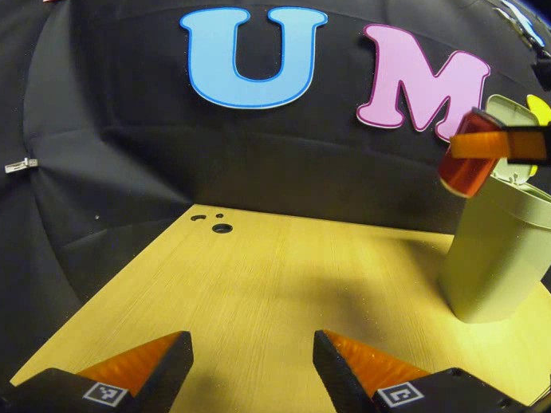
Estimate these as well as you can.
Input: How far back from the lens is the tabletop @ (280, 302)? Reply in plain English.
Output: The distance between the camera and the tabletop @ (280, 302) comes out to 41.5 cm.
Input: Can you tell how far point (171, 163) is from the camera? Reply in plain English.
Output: Point (171, 163) sits 65.3 cm from the camera.
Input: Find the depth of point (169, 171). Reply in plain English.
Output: Along the camera's viewing axis, point (169, 171) is 67.1 cm out.
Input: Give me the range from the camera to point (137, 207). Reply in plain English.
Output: Point (137, 207) appears at a camera distance of 69.1 cm.
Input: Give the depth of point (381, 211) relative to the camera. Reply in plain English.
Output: From the look of it, point (381, 211) is 68.2 cm from the camera.
